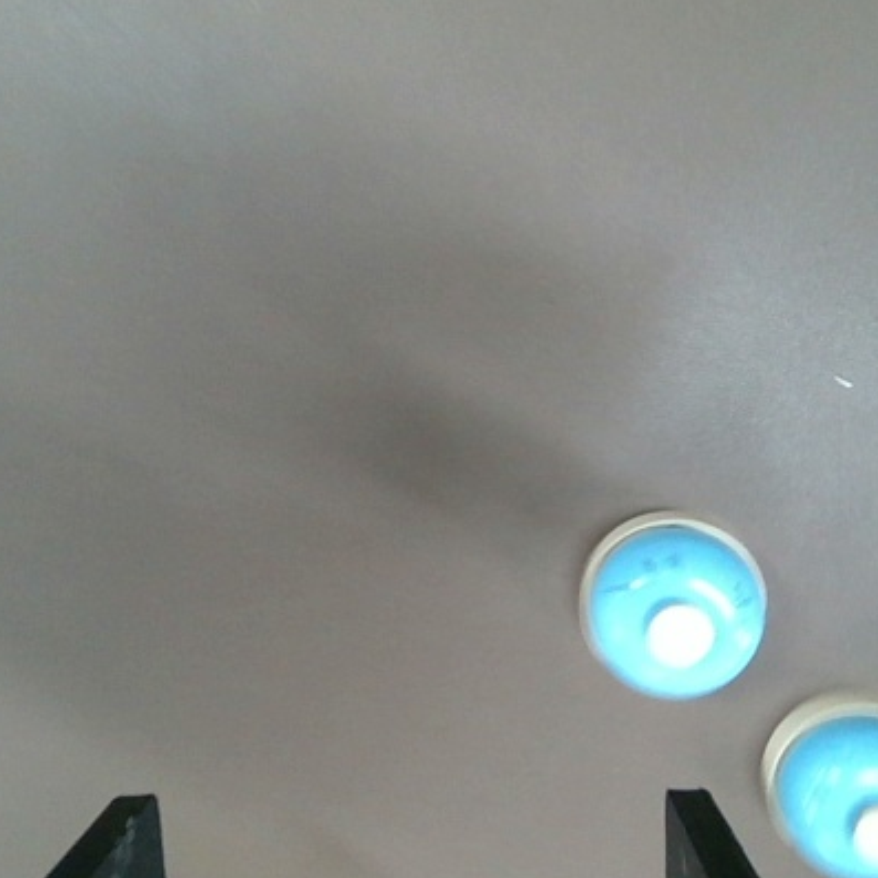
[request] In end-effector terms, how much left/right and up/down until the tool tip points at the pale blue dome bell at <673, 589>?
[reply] 7.7 cm to the right and 1.6 cm up
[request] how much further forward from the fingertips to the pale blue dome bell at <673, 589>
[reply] Around 11.2 cm
